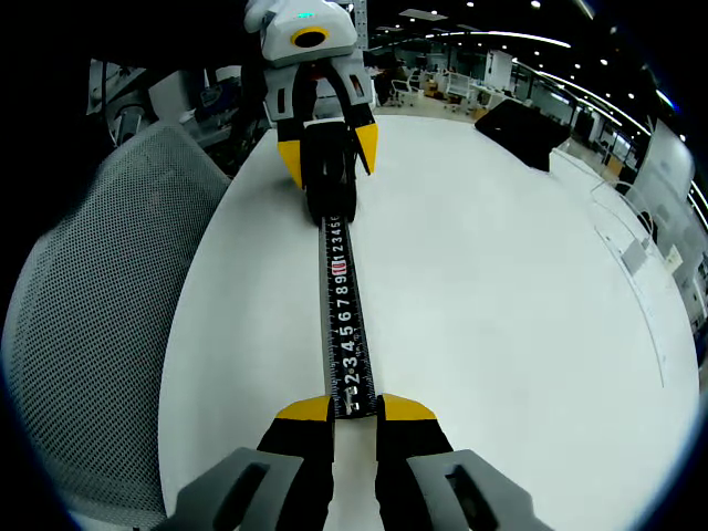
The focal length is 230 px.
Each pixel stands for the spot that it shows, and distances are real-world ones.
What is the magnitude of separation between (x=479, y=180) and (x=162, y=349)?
1.328 feet

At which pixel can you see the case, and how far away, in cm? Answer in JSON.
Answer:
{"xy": [330, 166], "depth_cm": 18.0}

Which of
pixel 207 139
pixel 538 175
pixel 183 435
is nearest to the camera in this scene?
pixel 183 435

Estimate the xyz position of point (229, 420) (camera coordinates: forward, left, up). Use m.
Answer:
(0.114, 0.081, -0.089)

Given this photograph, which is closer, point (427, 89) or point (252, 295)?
point (252, 295)

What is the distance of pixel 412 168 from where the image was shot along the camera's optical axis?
0.858ft

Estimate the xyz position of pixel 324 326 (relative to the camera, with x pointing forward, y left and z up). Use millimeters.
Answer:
(152, 21, -30)

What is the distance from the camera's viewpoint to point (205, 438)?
0.342ft

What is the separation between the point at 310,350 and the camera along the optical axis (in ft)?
0.468

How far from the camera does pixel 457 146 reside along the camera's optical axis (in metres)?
0.313

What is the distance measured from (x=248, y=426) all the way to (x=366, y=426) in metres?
0.073

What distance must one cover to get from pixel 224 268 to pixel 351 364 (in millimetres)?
142

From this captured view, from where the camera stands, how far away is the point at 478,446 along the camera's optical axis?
0.100 m

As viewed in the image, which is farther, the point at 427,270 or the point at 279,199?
the point at 279,199

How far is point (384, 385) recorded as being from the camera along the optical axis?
12.8cm

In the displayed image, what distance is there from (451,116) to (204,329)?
3.960 meters

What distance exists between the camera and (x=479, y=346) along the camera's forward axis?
0.137 meters

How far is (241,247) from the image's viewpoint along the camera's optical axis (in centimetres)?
19.9
